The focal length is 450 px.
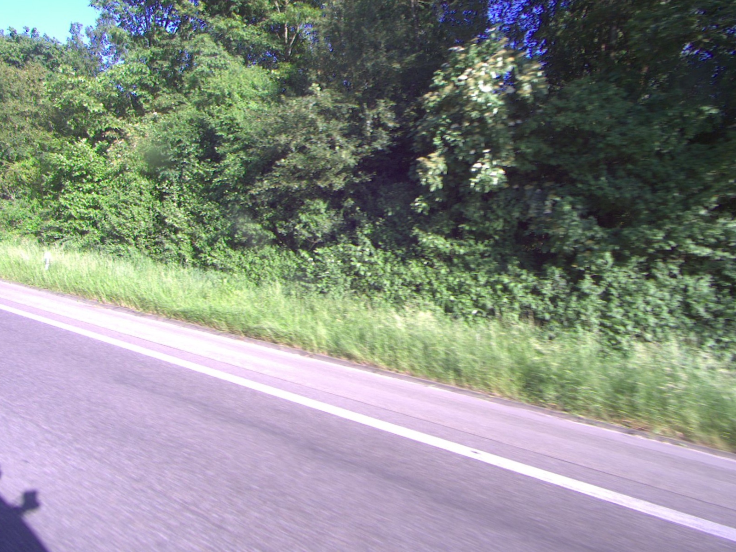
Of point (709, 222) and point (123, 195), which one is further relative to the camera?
point (123, 195)

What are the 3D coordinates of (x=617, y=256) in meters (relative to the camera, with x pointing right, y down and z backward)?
(5.81, -0.42, -10.86)

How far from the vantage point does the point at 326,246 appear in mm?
14305

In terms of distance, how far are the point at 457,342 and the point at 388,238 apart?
515 centimetres

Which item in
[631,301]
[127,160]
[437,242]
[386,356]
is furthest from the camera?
[127,160]

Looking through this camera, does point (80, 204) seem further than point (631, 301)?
Yes

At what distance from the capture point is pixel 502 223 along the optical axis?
1127cm

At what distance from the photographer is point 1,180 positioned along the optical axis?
27.4m

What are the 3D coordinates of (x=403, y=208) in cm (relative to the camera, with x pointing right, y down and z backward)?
(101, -188, -1324)

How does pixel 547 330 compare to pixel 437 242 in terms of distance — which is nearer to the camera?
pixel 547 330

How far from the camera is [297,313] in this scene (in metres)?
11.5

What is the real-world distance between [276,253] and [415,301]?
18.0ft

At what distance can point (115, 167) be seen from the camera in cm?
2100

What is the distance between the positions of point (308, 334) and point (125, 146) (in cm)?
1732

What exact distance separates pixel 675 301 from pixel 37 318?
13.4 meters

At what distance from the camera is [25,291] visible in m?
14.5

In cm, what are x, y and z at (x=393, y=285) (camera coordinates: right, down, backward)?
(70, 25, -1239)

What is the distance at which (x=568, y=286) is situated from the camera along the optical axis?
1078 cm

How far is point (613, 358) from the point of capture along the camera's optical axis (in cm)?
927

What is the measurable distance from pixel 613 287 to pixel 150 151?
60.8 feet

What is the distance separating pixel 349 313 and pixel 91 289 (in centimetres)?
844

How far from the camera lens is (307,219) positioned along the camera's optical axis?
1444 centimetres

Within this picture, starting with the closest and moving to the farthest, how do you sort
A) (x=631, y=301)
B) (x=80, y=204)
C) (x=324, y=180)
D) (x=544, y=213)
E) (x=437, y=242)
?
(x=631, y=301), (x=544, y=213), (x=437, y=242), (x=324, y=180), (x=80, y=204)
